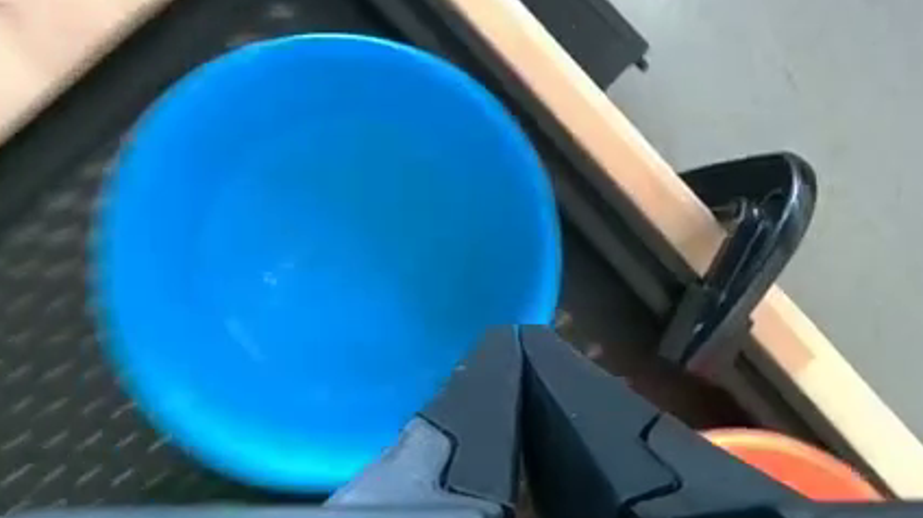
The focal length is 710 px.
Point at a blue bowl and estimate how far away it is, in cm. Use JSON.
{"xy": [329, 227], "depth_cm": 22.6}
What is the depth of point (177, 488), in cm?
23.3
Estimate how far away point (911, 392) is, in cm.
116.5
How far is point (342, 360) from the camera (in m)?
0.223
